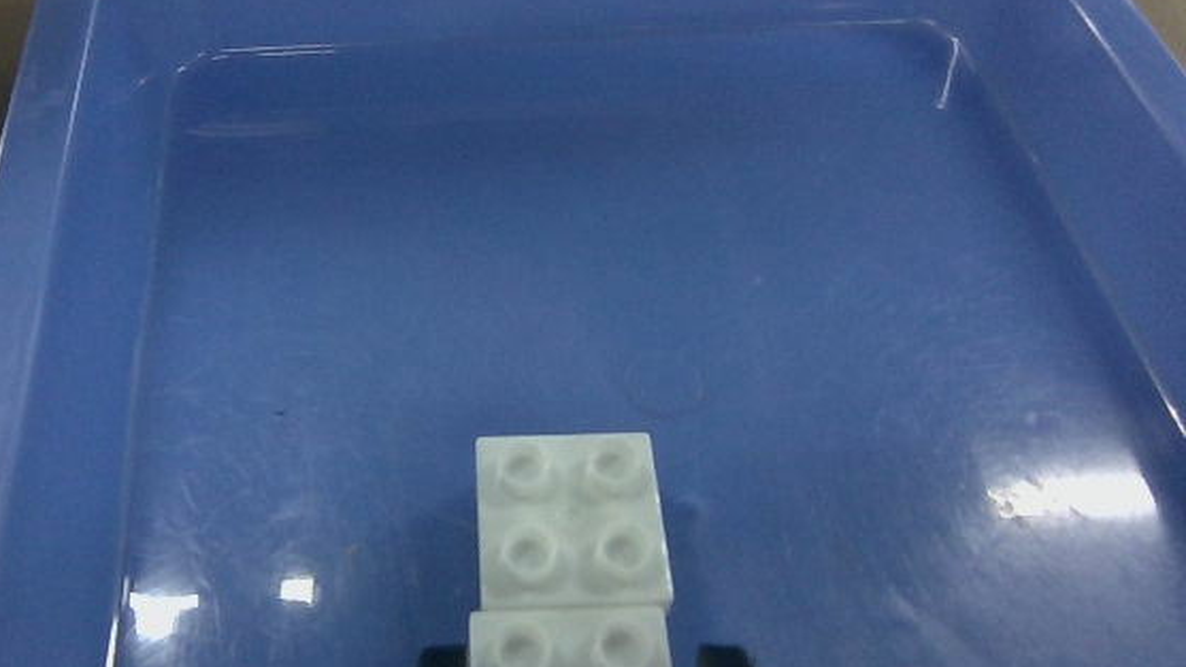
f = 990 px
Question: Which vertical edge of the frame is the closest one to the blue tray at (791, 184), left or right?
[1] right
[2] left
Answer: 1

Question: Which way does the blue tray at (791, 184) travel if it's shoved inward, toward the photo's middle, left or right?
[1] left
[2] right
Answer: 1

